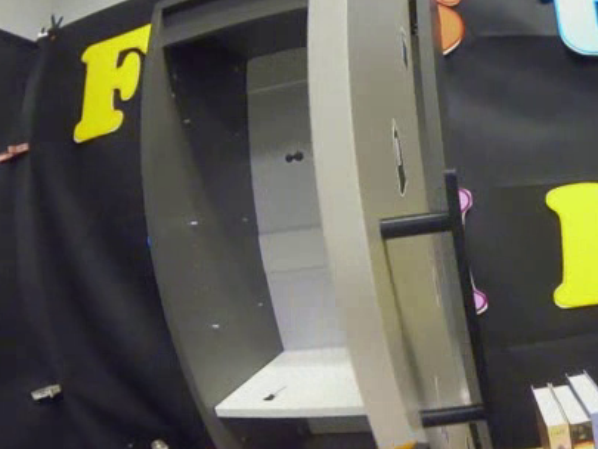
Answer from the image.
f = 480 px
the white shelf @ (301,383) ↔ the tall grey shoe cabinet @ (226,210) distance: 327 mm
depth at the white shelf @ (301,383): 678 mm
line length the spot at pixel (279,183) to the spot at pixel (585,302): 693 mm
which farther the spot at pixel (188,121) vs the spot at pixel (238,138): the spot at pixel (238,138)
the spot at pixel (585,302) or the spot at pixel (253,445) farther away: the spot at pixel (585,302)
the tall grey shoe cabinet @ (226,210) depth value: 803 mm
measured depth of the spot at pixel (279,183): 865 mm
